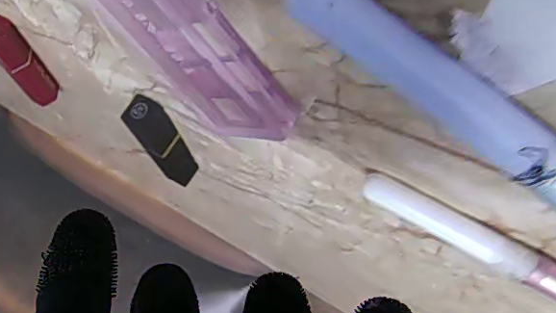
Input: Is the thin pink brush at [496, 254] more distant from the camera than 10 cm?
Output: Yep.
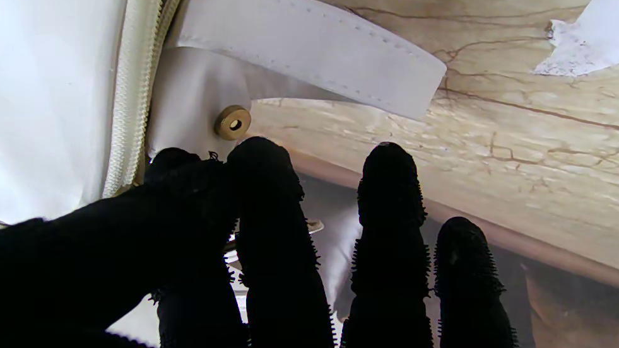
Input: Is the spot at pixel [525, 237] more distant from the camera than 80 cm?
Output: Nope.
